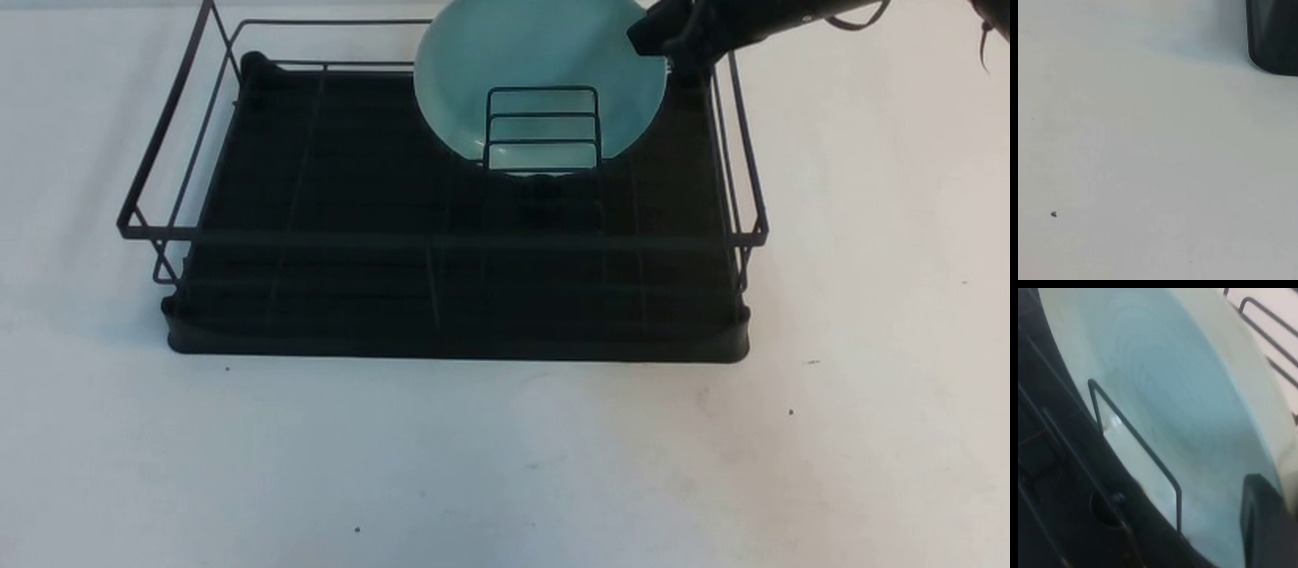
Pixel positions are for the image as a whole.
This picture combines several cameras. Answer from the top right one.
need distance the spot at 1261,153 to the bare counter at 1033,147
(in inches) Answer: Best guess: 4.4 in.
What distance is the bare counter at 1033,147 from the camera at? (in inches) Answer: Maybe 13.3 in.
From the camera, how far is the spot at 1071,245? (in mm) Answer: Looks like 295 mm.
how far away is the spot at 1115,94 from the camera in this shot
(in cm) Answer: It's about 36.7 cm away.
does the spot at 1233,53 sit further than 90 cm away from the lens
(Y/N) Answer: N
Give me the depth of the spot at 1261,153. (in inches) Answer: Roughly 13.2 in.
